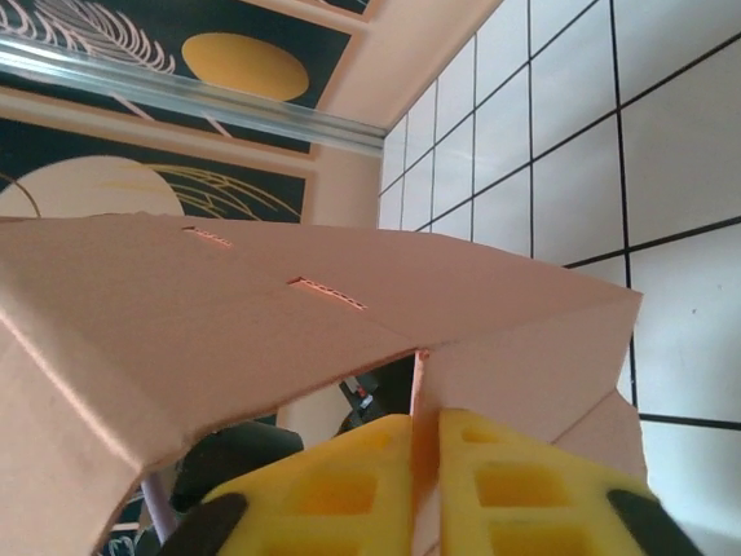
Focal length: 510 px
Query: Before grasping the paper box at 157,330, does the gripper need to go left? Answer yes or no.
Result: Yes.
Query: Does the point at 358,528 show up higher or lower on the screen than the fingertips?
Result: Lower.
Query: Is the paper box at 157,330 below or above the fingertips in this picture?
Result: Above.
